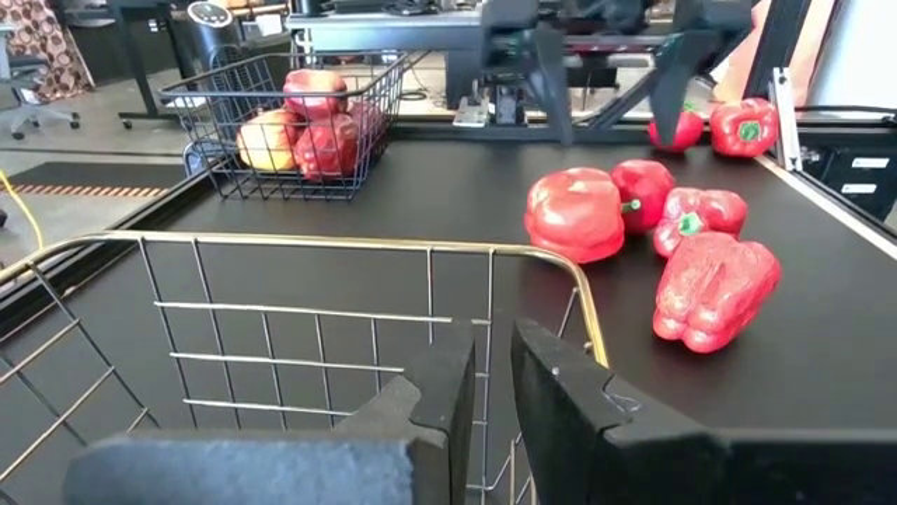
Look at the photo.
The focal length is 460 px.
Prompt: Please state which is bigger in real life, the bright red bell pepper at (x=642, y=180) or the wrinkled red bell pepper at (x=746, y=119).
Response: wrinkled red bell pepper

Prompt: to bring the bright red bell pepper at (x=642, y=180) to the wrinkled red bell pepper at (x=746, y=119), closer to camera or farther from camera?
Response: farther

Prompt: Which way sideways should the wrinkled red bell pepper at (x=746, y=119) move so that it sits halfway across the photo horizontally?
Response: left

Prompt: Does the bright red bell pepper at (x=642, y=180) need to be pushed right or left to be horizontally centred in the photo?
Response: left

